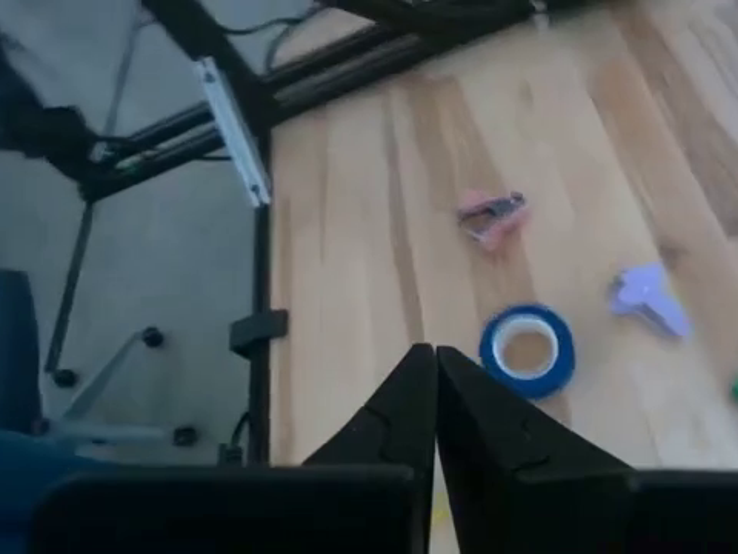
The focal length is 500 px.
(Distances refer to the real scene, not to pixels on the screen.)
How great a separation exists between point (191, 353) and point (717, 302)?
60.23 inches

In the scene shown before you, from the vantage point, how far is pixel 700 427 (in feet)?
0.956

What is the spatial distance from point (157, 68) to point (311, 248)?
2550 millimetres

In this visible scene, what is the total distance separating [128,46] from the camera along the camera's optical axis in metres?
2.807

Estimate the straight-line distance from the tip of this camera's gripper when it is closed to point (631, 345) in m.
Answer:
0.272

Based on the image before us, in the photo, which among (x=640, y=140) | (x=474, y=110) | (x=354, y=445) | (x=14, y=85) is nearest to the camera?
(x=354, y=445)

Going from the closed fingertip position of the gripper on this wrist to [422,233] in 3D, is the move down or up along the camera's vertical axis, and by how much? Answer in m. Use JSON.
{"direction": "up", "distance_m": 0.057}

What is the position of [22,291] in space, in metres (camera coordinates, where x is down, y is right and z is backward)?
(0.036, -0.856, -1.263)

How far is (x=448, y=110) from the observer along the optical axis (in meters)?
0.486

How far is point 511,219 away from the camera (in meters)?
0.396

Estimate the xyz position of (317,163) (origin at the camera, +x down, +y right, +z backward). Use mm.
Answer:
(-118, -54, -529)

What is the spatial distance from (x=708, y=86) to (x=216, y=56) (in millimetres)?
445

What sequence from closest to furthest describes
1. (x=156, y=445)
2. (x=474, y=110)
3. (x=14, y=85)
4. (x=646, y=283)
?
1. (x=646, y=283)
2. (x=474, y=110)
3. (x=14, y=85)
4. (x=156, y=445)

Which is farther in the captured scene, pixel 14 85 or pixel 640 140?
pixel 14 85

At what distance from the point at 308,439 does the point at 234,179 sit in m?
0.325

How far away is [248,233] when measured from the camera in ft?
1.789

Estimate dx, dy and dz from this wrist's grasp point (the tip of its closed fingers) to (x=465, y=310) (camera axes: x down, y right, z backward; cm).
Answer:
(0.7, 6.0, -28.0)

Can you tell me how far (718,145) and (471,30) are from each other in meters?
0.260

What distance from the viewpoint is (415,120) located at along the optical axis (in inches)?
19.59

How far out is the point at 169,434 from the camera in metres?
1.477

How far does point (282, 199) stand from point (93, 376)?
154.6 cm

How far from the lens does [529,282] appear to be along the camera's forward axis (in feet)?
1.233

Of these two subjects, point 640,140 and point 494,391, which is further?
point 640,140

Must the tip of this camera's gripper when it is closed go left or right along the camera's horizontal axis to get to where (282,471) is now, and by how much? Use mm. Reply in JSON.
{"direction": "left", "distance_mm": 21}

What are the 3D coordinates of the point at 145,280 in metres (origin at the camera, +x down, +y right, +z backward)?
(0.014, -0.817, -1.862)

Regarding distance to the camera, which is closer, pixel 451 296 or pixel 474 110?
pixel 451 296

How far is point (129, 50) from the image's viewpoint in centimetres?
278.6
